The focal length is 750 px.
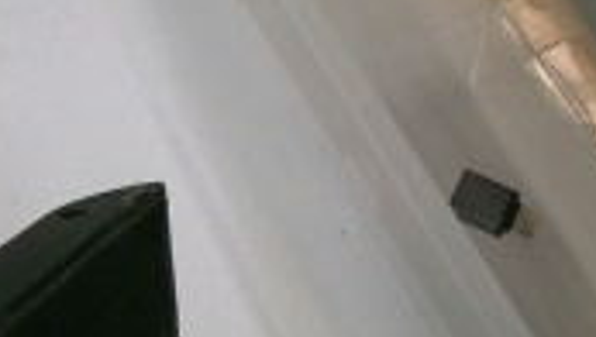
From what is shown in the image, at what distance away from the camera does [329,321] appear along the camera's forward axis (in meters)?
0.240

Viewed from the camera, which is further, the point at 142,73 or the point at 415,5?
the point at 142,73

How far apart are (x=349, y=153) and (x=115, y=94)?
14.1cm

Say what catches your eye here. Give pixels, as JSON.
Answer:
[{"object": "pulled-out clear drawer", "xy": [528, 115]}]

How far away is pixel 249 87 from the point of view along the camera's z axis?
269 millimetres

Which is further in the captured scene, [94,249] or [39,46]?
[39,46]

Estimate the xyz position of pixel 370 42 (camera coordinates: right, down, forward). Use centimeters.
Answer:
(2.6, -4.5, 26.9)

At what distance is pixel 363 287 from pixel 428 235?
0.103 meters

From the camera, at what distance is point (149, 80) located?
27.4 centimetres

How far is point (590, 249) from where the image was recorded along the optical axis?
237mm

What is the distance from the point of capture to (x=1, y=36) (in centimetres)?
28.5

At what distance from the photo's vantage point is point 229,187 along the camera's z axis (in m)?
0.258

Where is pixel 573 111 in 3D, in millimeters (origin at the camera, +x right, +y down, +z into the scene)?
(97, -20, 252)

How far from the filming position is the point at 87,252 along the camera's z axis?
0.079 metres

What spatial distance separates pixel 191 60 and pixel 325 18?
0.410 feet

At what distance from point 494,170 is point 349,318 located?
69 mm

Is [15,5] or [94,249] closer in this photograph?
[94,249]

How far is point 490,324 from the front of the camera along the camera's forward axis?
0.137 m
